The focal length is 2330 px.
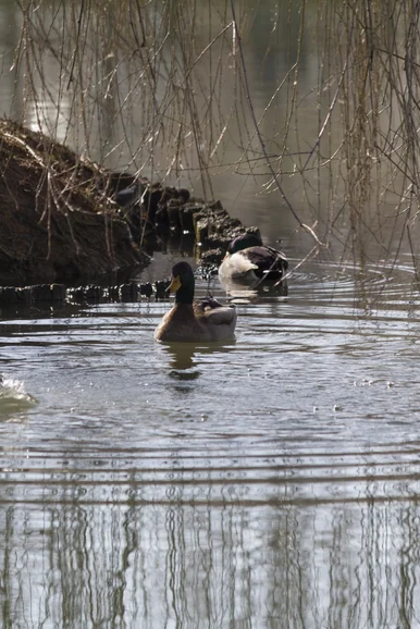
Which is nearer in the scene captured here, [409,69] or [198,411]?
[409,69]

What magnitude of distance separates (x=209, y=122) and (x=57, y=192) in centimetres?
87

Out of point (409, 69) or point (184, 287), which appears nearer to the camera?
point (409, 69)

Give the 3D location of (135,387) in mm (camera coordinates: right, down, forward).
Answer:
(-467, 460, 14571)

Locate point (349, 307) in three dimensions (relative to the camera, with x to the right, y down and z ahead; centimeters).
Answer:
(123, -6, 2041)

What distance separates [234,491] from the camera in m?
10.1

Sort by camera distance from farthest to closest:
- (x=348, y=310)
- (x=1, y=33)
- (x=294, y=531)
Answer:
(x=1, y=33) > (x=348, y=310) > (x=294, y=531)

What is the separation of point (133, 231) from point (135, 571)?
827 inches

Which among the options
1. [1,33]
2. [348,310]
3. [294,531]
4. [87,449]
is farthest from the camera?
[1,33]

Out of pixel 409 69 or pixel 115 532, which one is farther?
pixel 115 532

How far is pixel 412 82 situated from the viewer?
7.86 metres

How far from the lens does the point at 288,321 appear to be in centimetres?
1938

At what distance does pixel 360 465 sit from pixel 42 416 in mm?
2632

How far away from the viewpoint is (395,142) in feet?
27.7

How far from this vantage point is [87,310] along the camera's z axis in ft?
66.9

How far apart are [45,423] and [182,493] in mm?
2713

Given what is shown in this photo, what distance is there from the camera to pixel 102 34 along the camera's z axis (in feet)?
26.2

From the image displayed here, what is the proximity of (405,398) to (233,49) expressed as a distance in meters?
6.03

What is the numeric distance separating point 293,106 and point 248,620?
1985 millimetres

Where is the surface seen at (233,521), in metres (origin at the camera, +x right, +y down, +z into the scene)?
(0.09, 0.83, 9.29)

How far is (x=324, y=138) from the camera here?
34028 mm

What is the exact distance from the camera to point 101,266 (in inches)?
1003

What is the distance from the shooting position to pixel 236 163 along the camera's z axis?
27.0 ft
